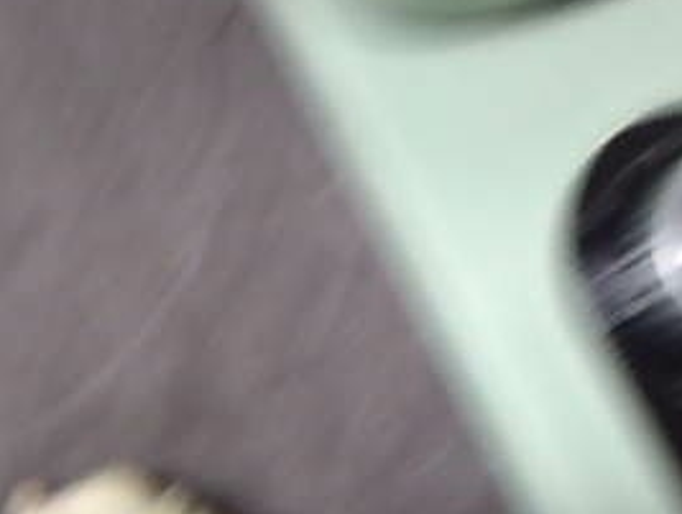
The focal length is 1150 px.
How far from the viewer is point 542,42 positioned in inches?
7.32

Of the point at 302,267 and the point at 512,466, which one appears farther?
the point at 302,267

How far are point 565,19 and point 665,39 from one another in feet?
0.052

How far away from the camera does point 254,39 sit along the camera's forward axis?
9.50 inches

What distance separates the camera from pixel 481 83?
18.4cm

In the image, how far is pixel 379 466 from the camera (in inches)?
8.82

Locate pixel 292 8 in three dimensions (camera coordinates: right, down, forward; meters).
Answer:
(-0.008, -0.040, 0.189)

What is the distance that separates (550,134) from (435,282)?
0.096ft

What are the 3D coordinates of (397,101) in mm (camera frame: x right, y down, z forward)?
(9, -24, 183)

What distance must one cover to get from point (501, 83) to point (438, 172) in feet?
0.058

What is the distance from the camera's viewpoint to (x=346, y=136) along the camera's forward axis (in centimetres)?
18.8

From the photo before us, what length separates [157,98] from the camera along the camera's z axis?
23.7cm

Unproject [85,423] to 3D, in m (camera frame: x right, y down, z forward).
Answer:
(-0.050, 0.033, 0.222)

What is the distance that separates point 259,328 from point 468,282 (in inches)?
2.48

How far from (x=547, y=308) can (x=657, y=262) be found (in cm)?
1.9

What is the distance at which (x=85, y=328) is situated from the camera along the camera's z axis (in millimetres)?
226

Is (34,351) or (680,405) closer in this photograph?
(680,405)

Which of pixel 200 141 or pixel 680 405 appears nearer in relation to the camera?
pixel 680 405

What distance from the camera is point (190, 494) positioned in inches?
8.69

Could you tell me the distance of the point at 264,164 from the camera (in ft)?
0.772

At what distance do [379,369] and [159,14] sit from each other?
87 mm
